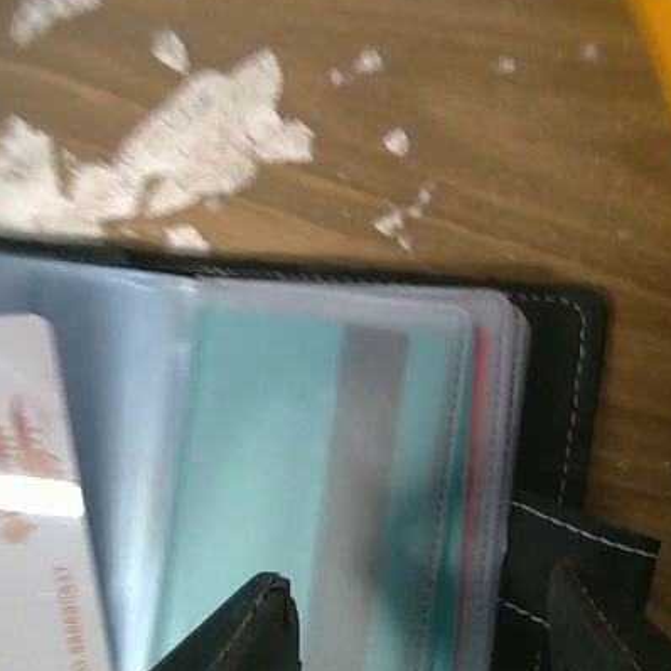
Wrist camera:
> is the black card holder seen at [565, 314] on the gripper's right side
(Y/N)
Y.
